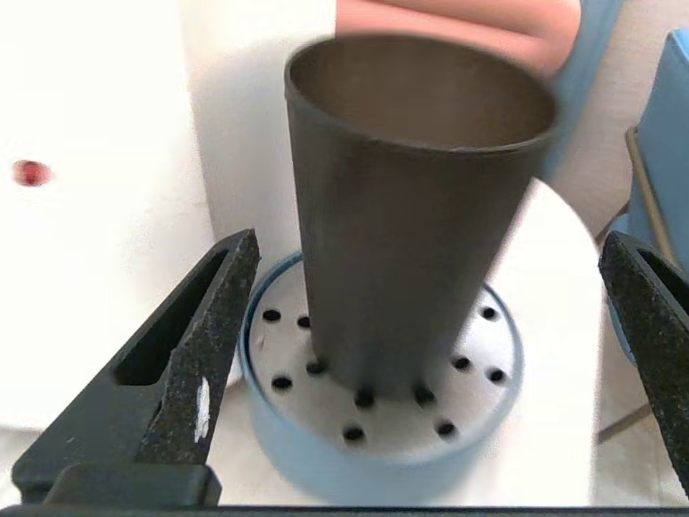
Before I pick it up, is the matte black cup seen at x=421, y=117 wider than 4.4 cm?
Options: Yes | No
Yes
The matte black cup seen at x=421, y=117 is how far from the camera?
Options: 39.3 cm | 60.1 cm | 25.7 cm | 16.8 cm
16.8 cm
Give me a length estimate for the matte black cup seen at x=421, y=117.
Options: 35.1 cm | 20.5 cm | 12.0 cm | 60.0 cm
12.0 cm
